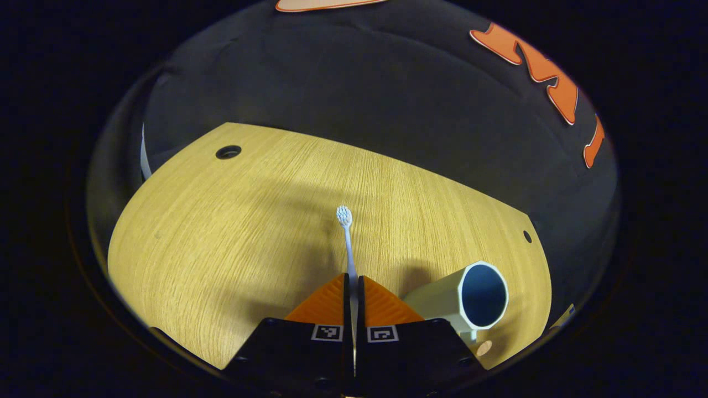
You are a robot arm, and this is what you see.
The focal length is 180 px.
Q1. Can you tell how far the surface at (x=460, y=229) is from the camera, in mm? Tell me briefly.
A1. The surface at (x=460, y=229) appears at a camera distance of 291 millimetres.

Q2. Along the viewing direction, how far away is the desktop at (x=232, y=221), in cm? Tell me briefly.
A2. The desktop at (x=232, y=221) has a depth from the camera of 18.8 centimetres.

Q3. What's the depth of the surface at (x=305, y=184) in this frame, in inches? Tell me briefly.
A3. The z-distance from the camera to the surface at (x=305, y=184) is 10.6 inches.

